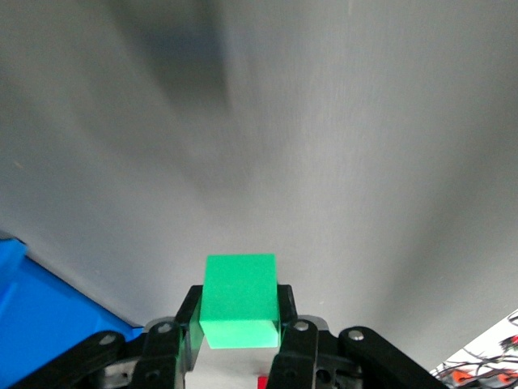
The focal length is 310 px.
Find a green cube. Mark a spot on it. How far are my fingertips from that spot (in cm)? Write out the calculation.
Where the fingertips would meet: at (241, 316), depth ≈ 16.4 cm
Green cube: at (239, 303), depth ≈ 13.9 cm
Ahead = object depth - fingertip depth = 13.9 - 16.4 = -2.5 cm
Right of the fingertips ≈ 0.1 cm
Down from the fingertips ≈ -1.6 cm
Total distance = sqrt(ahead^2 + right^2 + down^2) = sqrt((-2.5)^2 + 0.1^2 + (-1.6)^2) = 3.0 cm
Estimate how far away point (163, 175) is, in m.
0.247
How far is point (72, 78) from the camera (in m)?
0.184
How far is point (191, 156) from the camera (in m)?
0.232
